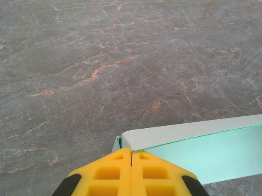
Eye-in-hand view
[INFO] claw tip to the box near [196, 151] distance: 5 cm
